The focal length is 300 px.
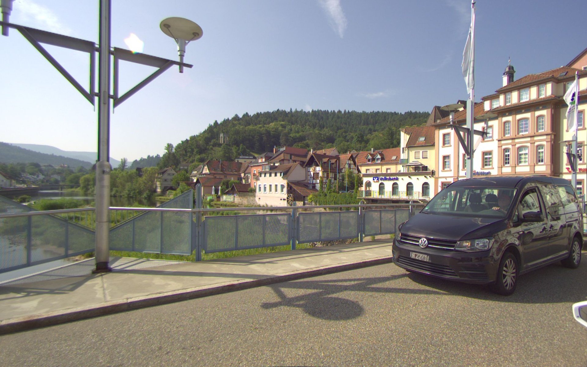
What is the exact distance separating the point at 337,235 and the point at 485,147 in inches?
1431

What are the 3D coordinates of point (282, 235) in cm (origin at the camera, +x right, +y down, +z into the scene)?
(-31, 112, 709)

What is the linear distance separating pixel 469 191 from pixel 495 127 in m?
34.4

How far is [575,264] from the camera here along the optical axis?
6177mm

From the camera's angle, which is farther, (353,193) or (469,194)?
(353,193)

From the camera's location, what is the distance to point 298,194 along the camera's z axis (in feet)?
213

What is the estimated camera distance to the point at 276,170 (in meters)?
70.9

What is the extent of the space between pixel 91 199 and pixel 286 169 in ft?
213

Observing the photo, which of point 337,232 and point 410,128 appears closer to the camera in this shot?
point 337,232

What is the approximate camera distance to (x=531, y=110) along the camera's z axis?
31.7 m

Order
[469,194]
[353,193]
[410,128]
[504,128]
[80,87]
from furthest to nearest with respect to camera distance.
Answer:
[410,128] > [353,193] > [504,128] > [469,194] > [80,87]

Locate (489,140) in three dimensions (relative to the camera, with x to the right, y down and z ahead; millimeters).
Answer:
(23236, -5145, 36014)

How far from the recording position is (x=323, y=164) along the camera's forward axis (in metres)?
68.8

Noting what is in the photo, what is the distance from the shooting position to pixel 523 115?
1272 inches

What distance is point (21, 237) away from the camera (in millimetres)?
4885

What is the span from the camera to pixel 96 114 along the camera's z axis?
510cm

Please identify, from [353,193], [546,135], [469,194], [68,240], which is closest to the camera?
[68,240]

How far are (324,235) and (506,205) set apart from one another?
3.96 meters

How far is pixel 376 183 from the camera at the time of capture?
1969 inches

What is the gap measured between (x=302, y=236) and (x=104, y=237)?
4.34 metres

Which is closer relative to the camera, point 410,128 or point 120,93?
point 120,93

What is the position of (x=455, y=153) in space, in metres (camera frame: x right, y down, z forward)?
(21.09, -4.16, 39.82)

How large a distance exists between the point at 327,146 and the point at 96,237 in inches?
3008
